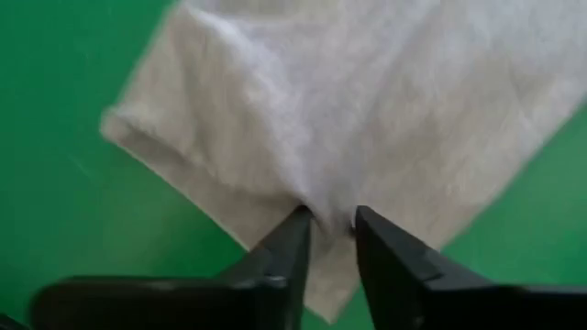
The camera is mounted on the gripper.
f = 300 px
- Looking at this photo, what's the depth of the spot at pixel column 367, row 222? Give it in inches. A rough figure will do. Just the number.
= 3
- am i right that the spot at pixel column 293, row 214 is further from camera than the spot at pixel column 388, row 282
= Yes.
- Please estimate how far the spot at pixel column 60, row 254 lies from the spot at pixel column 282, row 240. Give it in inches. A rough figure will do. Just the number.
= 5
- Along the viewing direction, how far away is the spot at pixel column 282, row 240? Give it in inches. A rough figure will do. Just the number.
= 3
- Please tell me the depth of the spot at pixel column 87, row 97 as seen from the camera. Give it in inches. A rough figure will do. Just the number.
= 5
